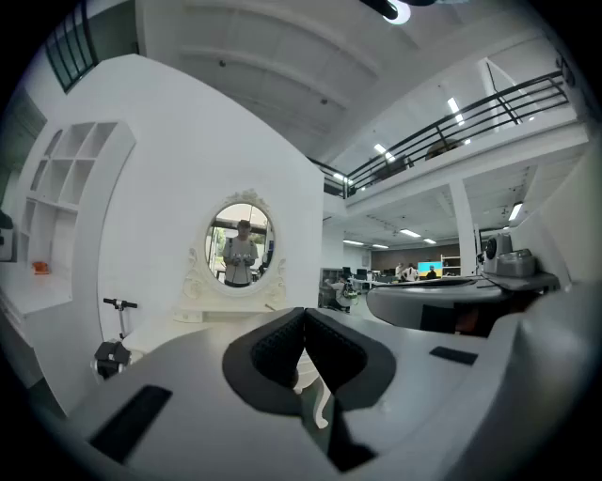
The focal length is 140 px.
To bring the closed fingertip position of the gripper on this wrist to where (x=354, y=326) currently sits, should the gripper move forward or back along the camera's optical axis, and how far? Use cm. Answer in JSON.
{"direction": "back", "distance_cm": 3.6}

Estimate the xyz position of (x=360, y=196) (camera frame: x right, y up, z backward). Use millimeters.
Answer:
(1372, 982, -3144)

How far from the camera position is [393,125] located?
2.788 m

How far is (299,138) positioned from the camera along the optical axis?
4456 millimetres

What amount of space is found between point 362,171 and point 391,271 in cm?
409.6

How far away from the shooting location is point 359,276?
18.013 feet

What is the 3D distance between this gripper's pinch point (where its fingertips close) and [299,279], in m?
0.970

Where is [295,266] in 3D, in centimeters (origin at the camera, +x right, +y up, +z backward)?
(-5.0, -21.0, -104.1)

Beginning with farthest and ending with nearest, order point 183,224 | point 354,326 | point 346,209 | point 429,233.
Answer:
point 429,233 > point 346,209 > point 183,224 > point 354,326

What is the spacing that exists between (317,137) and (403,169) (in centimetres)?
331.1

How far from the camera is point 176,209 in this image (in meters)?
0.704

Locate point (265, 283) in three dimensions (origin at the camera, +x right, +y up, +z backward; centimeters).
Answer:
(-24.7, -30.2, -91.0)

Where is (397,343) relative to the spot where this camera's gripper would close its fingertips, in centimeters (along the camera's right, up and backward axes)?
(3.9, 0.1, 5.7)

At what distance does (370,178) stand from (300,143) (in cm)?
292.4

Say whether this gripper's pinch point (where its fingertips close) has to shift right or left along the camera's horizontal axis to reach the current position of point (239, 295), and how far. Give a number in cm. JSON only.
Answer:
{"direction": "left", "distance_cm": 40.9}

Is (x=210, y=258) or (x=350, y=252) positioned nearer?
(x=210, y=258)

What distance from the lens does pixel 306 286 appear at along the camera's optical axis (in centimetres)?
107.2

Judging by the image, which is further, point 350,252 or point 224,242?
point 350,252

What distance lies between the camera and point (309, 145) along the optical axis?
4701mm

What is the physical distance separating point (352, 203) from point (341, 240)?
189.2 cm

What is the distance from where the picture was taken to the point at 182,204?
0.722 meters

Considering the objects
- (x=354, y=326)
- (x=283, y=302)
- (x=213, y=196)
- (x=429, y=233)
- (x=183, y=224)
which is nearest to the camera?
(x=354, y=326)

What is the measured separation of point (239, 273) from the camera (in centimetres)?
86.9

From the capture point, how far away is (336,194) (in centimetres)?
372.4

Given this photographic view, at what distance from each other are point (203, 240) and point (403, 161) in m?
3.712

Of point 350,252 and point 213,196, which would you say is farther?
point 350,252
